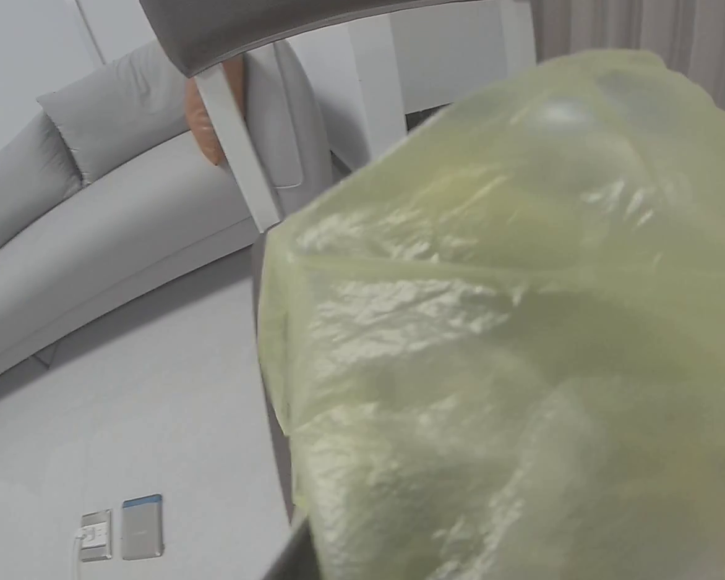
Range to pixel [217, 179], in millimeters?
709 millimeters.
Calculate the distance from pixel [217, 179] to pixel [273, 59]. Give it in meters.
0.304 meters.
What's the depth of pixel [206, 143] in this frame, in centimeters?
63.4 centimeters.
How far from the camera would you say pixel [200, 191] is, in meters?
0.721 meters.
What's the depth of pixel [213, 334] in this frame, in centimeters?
84.9 centimeters.
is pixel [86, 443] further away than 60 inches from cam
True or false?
False.
